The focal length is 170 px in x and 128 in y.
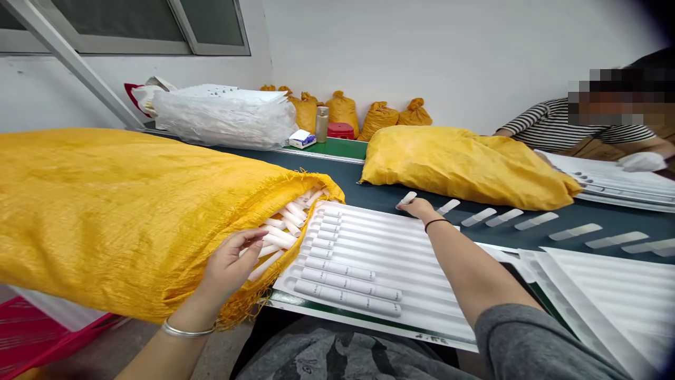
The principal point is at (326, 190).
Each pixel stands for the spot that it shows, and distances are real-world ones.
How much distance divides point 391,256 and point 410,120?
2.368 m

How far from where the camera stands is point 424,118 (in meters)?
2.018

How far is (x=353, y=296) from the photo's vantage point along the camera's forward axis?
0.322 metres

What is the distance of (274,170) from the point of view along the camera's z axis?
578mm

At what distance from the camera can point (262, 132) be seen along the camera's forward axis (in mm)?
671

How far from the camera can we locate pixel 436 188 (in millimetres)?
595

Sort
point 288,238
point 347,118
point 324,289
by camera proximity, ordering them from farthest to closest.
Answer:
point 347,118 → point 288,238 → point 324,289

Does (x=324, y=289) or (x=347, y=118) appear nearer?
(x=324, y=289)

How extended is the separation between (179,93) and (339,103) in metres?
1.662

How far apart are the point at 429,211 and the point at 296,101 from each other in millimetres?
1881

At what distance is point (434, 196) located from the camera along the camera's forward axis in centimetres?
65.9

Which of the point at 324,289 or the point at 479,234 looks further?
the point at 479,234

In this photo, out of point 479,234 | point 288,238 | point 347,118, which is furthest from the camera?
point 347,118

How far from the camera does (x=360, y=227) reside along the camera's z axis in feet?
1.517

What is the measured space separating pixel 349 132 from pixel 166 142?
1492mm

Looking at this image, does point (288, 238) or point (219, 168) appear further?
point (219, 168)

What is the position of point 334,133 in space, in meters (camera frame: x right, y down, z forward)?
(0.073, -0.741, 1.613)

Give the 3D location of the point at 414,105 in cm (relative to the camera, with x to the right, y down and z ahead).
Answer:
(102.0, -133.3, 193.5)

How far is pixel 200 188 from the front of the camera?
45.8 cm

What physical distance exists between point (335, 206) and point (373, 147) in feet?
1.247

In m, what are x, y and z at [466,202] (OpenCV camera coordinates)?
(0.546, 0.058, 0.650)

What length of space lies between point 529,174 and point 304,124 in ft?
5.765

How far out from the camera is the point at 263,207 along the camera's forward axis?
40.8 centimetres
